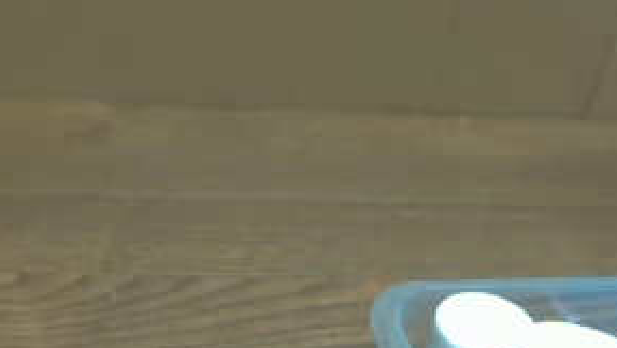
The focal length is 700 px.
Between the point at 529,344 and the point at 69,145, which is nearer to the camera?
the point at 529,344

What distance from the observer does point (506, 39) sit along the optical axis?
0.637 meters

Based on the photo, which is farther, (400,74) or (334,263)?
(400,74)

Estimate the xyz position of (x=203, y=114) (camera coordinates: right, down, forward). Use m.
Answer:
(-0.092, -0.051, 0.600)

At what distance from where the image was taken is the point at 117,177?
492 mm

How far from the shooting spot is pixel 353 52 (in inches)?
24.43

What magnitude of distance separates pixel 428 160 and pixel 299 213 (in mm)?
142

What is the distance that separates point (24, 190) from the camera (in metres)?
0.460

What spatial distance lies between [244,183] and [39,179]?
0.146 meters

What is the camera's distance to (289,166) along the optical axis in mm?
535

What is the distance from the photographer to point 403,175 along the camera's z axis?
21.31 inches

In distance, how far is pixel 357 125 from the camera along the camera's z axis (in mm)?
615

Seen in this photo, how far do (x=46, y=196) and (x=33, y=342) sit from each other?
0.148m

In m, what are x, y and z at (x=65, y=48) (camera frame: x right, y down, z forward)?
(-0.208, -0.108, 0.580)

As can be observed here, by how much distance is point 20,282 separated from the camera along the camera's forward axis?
373 mm

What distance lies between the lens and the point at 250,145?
1.832 ft

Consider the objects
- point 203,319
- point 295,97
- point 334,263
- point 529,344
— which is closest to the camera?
point 529,344

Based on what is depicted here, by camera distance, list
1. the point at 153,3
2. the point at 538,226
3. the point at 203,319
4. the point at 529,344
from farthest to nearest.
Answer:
the point at 153,3
the point at 538,226
the point at 203,319
the point at 529,344

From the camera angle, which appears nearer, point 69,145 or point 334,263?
point 334,263

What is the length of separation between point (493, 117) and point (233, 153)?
259 millimetres

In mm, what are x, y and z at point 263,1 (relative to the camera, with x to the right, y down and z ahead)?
(-39, -144, 587)

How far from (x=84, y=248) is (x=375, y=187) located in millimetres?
215

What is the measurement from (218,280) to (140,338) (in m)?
0.065
